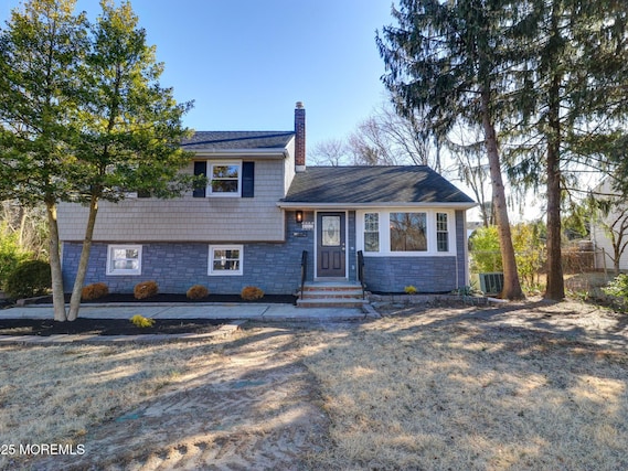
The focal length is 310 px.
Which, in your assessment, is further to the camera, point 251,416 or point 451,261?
point 451,261

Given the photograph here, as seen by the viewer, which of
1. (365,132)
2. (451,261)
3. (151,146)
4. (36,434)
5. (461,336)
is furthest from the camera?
(365,132)

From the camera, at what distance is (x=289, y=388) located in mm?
3464

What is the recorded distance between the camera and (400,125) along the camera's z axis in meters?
21.9

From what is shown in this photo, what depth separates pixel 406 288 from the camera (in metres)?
9.18

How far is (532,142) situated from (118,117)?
35.5 feet

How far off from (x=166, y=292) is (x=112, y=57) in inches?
258

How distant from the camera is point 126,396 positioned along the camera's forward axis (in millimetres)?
3360

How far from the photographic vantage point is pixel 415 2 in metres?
8.71

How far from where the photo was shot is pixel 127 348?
5.18 metres

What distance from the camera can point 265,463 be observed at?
2.18m

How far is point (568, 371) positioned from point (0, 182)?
972cm

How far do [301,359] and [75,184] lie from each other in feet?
19.0

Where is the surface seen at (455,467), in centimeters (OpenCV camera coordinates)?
(98, 161, 208)

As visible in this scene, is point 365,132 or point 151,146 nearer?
point 151,146

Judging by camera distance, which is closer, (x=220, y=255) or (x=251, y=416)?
(x=251, y=416)

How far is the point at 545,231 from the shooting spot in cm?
956

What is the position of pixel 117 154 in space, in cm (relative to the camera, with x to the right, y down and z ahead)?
(-397, -164, 642)

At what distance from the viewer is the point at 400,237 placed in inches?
379

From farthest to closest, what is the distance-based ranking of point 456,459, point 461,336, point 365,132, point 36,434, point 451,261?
point 365,132
point 451,261
point 461,336
point 36,434
point 456,459

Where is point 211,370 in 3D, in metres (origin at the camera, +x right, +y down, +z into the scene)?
(-1.35, 1.78, 4.12)

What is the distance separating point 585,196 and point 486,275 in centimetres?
357

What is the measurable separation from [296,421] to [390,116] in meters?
22.9
